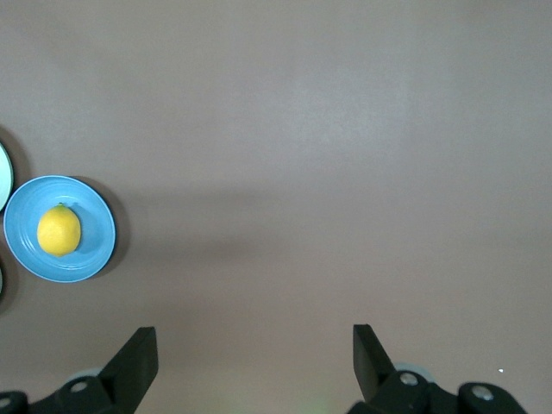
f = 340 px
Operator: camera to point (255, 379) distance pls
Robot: Approx. 67.2 cm
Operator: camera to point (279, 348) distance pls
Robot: Approx. 66.0 cm
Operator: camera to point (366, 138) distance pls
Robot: Approx. 59.0 cm
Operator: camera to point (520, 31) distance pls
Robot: Approx. 55.9 cm
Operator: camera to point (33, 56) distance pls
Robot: Approx. 56.7 cm
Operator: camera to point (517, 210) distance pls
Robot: Approx. 61.2 cm
